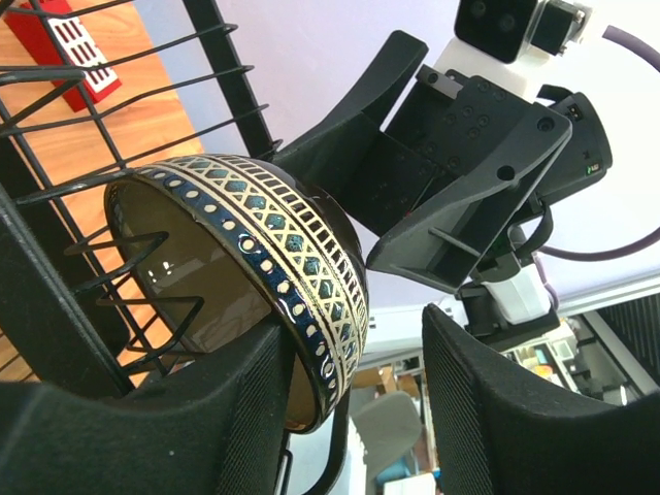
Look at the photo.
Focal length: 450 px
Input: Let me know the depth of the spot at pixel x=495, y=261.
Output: Around 13.7 inches.
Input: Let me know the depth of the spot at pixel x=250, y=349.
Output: Around 3.9 inches.
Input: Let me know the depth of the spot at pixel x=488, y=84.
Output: Around 9.0 inches.
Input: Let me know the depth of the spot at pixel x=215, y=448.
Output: Around 2.5 inches.
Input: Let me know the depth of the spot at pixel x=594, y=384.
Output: Around 152.8 inches.
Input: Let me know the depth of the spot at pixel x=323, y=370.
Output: Around 5.2 inches.
